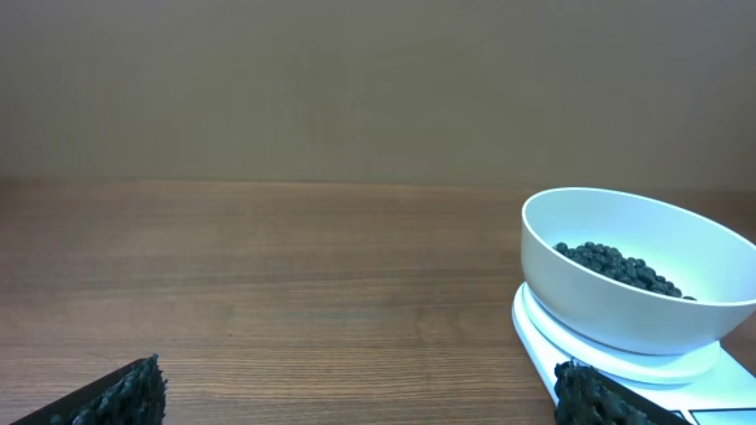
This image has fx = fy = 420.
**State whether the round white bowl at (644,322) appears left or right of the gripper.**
Relative to the gripper, the round white bowl at (644,322) is on the right.

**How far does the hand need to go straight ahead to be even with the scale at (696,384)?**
The forward offset of the scale at (696,384) from the gripper's fingertips along the approach axis is 145 millimeters.

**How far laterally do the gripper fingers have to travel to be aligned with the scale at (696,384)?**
Compared with the fingertips, the scale at (696,384) sits off to the side by 228 millimeters right.

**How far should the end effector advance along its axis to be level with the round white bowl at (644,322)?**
Counting only the direction the gripper points, the round white bowl at (644,322) is ahead of the jaw tips by 138 millimeters.

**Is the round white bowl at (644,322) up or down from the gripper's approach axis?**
To aim directly at the round white bowl at (644,322), the end effector must shift, in its own frame, down.

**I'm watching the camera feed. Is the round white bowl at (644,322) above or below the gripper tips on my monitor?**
In the 2D image, the round white bowl at (644,322) is above the gripper tips.

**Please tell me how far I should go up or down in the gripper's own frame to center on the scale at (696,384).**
In the wrist camera image, the vertical offset of the scale at (696,384) from the gripper's pointing line is 149 millimeters down.

